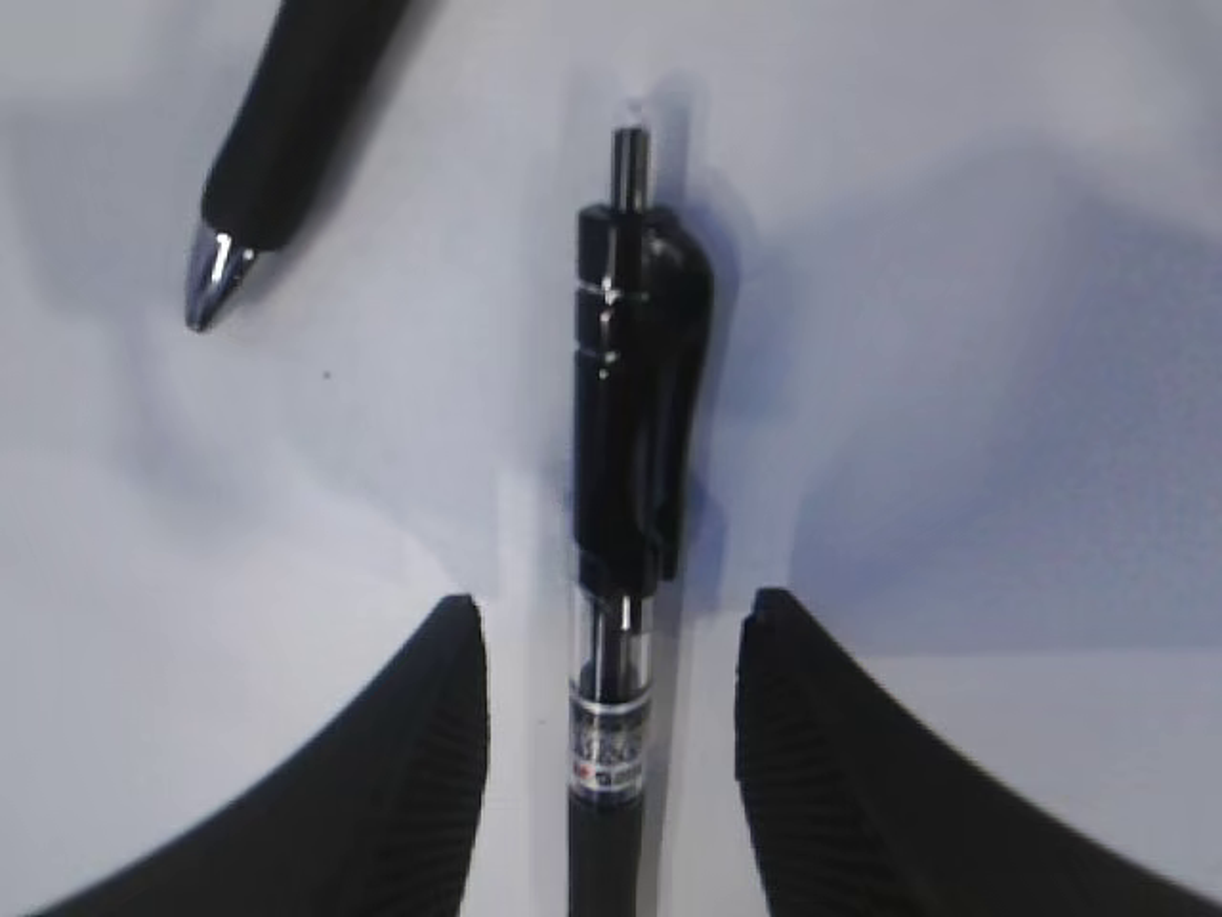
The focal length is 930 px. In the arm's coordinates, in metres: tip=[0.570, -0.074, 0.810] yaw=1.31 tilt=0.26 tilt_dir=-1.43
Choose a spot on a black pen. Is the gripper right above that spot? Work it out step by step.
Black pen: pixel (621, 537)
Where the gripper would land: (608, 614)
Error right in the picture ≈ 0.001 m
Error up in the picture ≈ 0.012 m
Picture right, in the arm's axes = (cos(yaw), sin(yaw)) = (cos(1.31), sin(1.31)) = (0.258, 0.966)
Picture up, in the arm's axes = (-sin(yaw), cos(yaw)) = (-0.966, 0.258)
Move = error right × picture right + error up × picture up = 0.001 × (0.258, 0.966) + 0.012 × (-0.966, 0.258) = (-0.011, 0.004) m
New position = tip + move = (0.570, -0.074) + (-0.011, 0.004) = (0.559, -0.070) m
Distance to move = √((-0.011)² + 0.004²) = 0.012 m
Lined up (within 0.02 m)? 0.012 < 0.02, so yes
